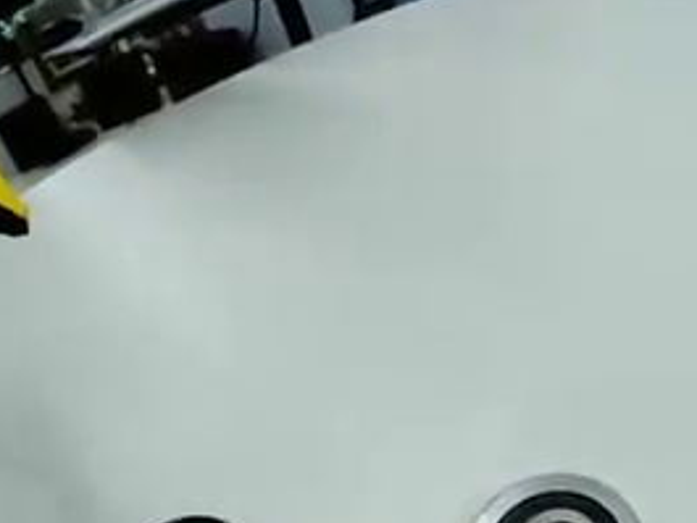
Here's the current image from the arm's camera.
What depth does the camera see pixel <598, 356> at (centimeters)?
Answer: about 16.5 cm
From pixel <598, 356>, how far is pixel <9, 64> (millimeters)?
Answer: about 3530 mm
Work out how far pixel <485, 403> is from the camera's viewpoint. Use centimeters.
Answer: about 16.1 cm
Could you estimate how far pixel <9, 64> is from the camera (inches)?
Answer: about 108.2 in
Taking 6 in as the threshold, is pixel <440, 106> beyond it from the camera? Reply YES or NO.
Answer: YES
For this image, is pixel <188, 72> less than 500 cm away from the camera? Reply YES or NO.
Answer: YES
